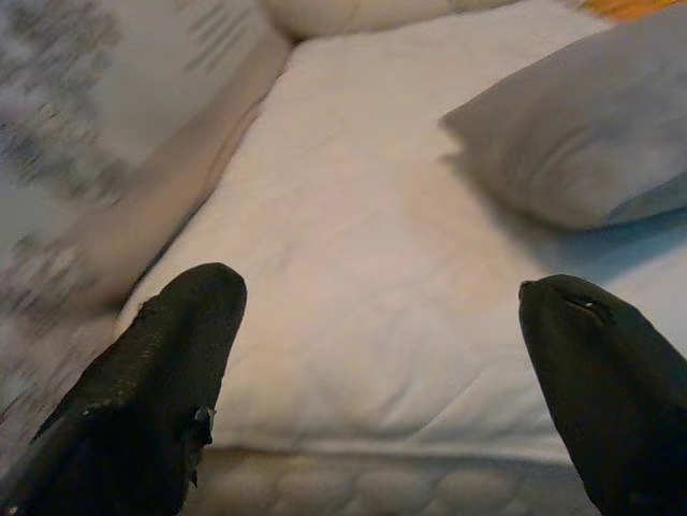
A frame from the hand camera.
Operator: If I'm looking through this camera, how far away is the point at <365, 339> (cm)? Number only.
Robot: 37.0
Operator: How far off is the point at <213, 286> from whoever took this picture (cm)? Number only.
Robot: 8.8
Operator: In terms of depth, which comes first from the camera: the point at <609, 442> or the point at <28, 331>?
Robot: point at <609, 442>
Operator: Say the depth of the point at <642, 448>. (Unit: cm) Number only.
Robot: 6.2
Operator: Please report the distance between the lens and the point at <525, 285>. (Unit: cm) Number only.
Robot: 10.2
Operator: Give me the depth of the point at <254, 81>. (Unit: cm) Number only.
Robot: 85.3
